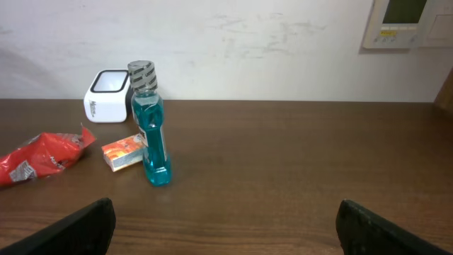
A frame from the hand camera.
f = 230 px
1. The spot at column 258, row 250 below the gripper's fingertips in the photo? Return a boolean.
True.
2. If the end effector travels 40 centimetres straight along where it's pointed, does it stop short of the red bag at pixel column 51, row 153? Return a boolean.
False
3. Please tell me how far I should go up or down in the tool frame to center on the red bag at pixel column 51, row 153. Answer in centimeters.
11.2 centimetres down.
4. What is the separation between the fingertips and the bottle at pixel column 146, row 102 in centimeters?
Around 21.6 centimetres.
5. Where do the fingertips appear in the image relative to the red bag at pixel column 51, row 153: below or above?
Below.
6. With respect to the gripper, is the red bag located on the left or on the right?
Left.
